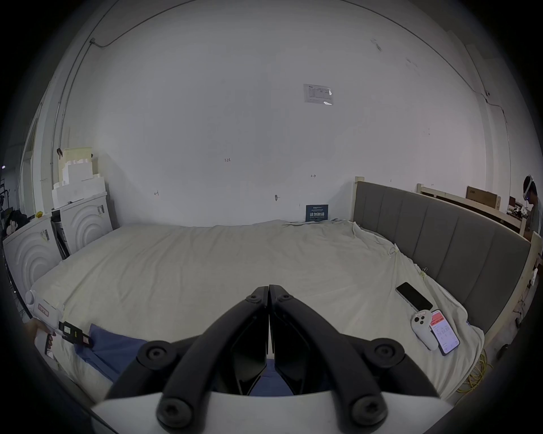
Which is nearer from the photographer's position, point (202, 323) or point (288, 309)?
point (288, 309)

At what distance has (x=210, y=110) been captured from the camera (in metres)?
0.945

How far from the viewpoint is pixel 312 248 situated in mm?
748

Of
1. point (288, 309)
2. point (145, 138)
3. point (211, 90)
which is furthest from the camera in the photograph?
point (145, 138)

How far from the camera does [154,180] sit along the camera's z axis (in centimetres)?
107.0

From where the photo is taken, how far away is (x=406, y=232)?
0.558 metres

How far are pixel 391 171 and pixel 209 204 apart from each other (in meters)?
1.555

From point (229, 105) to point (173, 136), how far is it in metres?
0.486

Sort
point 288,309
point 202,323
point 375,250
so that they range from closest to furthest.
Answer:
point 288,309 → point 202,323 → point 375,250

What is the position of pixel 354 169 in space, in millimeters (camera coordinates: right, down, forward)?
(647, -379, 1117)

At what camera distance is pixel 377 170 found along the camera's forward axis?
3.686 ft

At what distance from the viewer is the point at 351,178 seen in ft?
3.737

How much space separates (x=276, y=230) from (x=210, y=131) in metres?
0.842

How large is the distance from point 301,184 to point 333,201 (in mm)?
294

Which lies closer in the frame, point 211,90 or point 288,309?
point 288,309

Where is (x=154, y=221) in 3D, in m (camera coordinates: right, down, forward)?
(-1.026, 0.039, 1.167)

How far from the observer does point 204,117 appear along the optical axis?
96.0cm

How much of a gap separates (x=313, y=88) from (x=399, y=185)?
1.117 m

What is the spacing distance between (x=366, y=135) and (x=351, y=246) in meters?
0.934

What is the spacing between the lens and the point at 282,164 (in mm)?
1095

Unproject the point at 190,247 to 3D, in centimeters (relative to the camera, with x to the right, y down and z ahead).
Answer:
(-43.0, 15.9, 77.5)

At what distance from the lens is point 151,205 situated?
112.7 centimetres

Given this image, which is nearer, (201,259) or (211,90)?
(201,259)
